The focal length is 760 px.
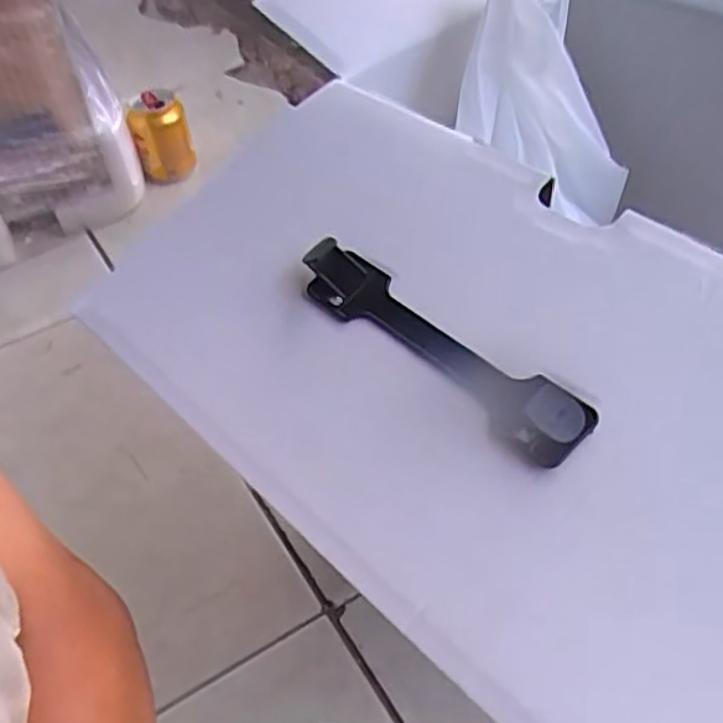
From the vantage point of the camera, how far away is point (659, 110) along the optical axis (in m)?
0.76

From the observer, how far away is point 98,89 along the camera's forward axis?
784 mm

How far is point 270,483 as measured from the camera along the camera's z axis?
29.6cm

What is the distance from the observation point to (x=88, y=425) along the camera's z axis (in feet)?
2.08

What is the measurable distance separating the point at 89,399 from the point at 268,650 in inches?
11.24

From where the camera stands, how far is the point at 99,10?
116.2 centimetres

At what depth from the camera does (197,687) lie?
48.1 centimetres

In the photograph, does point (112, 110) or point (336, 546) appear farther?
point (112, 110)

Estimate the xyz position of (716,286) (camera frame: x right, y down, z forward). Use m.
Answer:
(0.133, -0.028, 0.285)

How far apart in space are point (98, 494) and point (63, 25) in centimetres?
45.6

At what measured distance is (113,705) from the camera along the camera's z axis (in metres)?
0.28

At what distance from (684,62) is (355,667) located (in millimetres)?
539

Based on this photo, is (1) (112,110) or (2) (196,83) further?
(2) (196,83)

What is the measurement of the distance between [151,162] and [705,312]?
2.288ft

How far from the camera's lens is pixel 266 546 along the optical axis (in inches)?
21.65

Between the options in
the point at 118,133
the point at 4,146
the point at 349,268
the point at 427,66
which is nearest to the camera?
the point at 349,268

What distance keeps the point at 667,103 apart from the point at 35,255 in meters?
0.65

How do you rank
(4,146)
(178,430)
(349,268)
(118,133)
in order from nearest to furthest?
(349,268), (178,430), (4,146), (118,133)

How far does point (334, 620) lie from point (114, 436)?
9.74 inches

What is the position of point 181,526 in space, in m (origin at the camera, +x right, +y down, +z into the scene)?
(-0.134, 0.123, 0.565)

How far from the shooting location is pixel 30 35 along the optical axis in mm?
678

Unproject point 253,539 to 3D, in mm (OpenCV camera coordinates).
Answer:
(-79, 129, 554)

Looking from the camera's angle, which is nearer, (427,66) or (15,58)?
(427,66)
